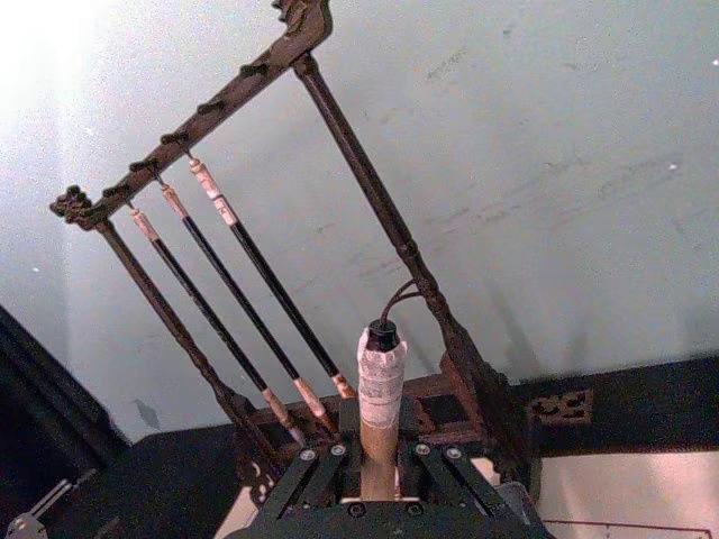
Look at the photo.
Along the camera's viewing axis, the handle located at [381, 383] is 12.6 centimetres out.
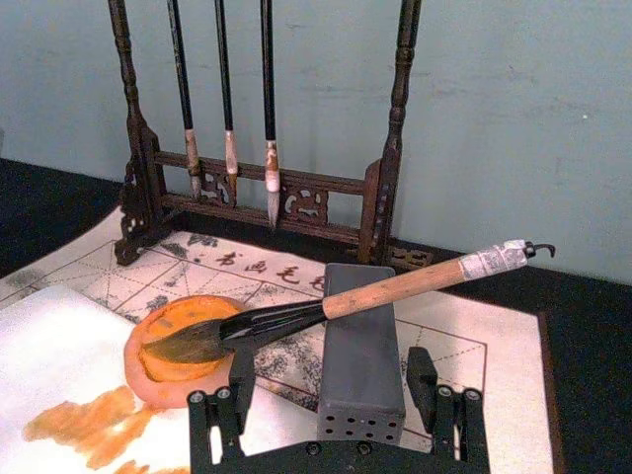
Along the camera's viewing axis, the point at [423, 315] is 33.6 centimetres out.
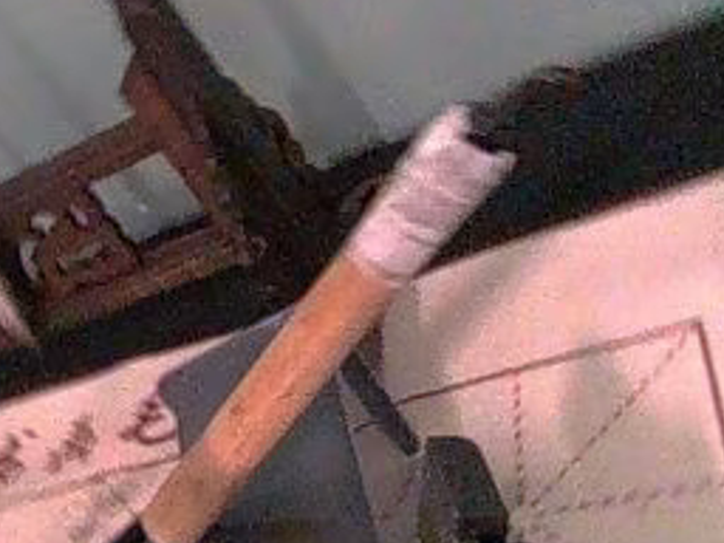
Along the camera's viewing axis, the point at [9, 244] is 36.1 centimetres out.
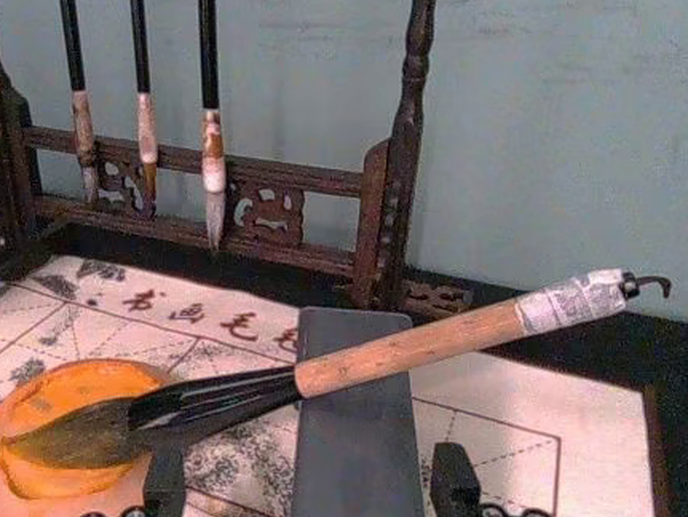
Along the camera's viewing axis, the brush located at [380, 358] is 22.1 centimetres out.
